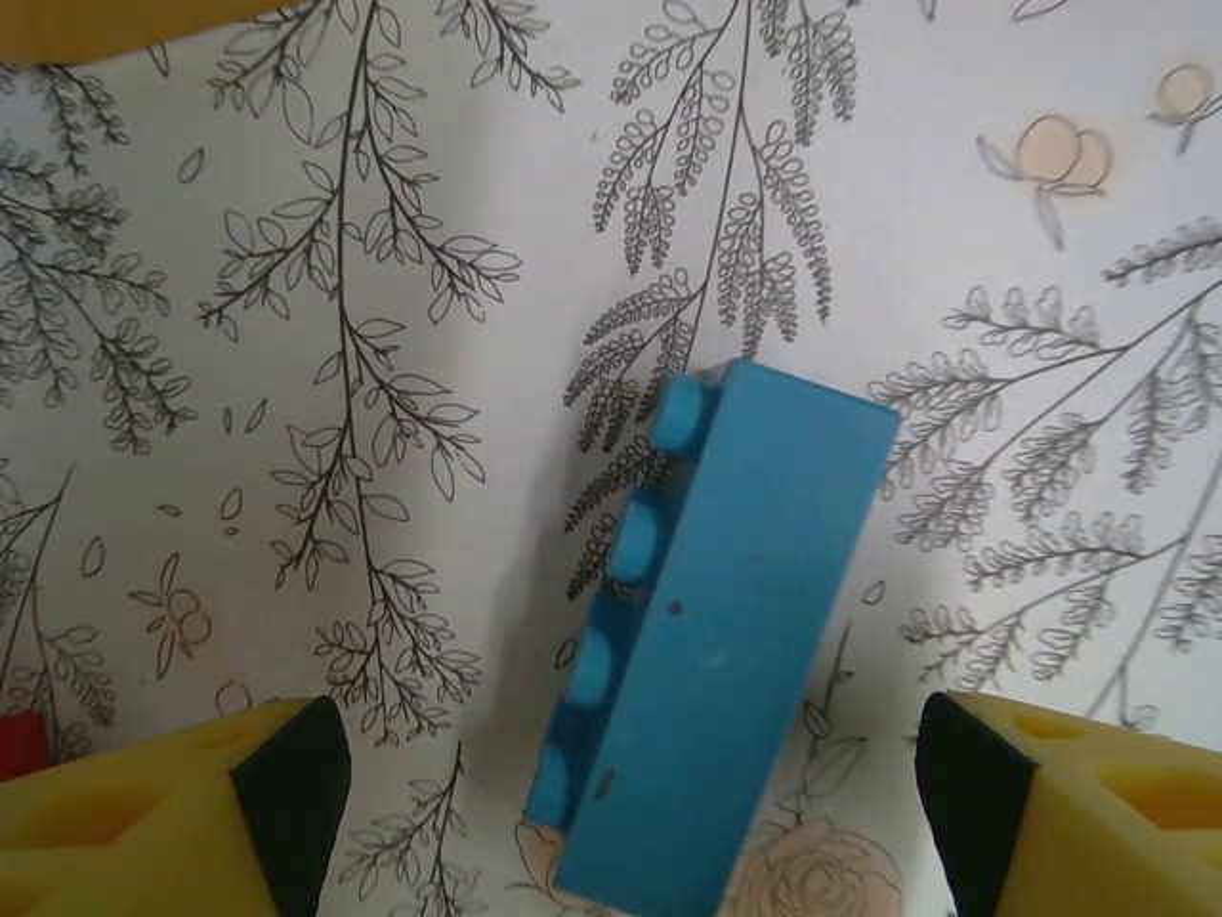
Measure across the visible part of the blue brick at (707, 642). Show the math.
Actual span ≈ 2.7 cm
Opposite edges: (593, 603), (808, 678)
Span in pixels = sqrt((808 - 593)^2 + (678 - 603)^2) = 228 px
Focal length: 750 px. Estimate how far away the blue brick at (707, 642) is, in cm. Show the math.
Distance = focal length * actual span / span in pixels = 750 * 2.7 / 228 = 8.9 cm
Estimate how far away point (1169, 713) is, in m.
0.112
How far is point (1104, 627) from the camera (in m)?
0.111
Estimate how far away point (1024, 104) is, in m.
0.105
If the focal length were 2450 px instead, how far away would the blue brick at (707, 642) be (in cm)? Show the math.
Distance = focal length * actual span / span in pixels = 2450 * 2.7 / 228 = 29.0 cm
